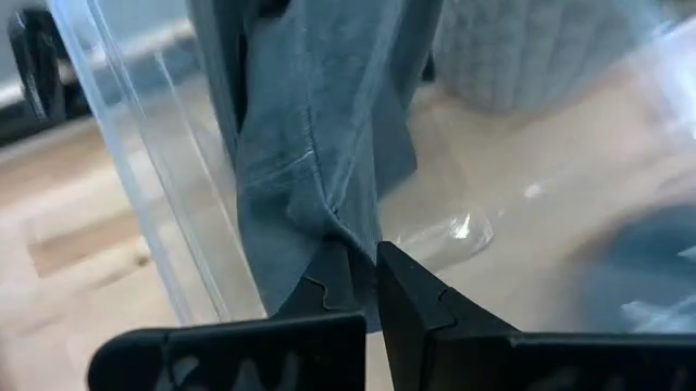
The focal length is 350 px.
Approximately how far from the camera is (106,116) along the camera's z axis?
26.0 cm

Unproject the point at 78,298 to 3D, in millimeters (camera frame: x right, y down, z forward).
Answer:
(-190, 70, 244)

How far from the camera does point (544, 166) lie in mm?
293

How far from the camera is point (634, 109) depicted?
308mm

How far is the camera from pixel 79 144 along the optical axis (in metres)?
0.258

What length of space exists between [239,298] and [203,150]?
0.370 ft

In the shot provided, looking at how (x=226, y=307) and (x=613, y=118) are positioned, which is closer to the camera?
(x=226, y=307)

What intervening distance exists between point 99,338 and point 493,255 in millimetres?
293

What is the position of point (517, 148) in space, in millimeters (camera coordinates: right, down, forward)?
(139, -42, 292)

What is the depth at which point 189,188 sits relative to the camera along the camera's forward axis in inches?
10.24

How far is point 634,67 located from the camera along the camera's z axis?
315 millimetres

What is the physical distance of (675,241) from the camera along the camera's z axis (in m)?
0.292

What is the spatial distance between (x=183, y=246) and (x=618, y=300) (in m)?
0.341

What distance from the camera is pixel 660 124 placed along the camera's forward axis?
12.17 inches

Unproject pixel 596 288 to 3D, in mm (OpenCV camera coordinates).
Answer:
(197, 73, 280)

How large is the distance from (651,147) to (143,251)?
42.5 cm

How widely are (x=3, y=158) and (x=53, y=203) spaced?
0.160 feet

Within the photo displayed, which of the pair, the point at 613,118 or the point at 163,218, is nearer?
the point at 163,218

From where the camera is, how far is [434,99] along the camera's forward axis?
0.290 metres

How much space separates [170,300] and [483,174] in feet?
0.841
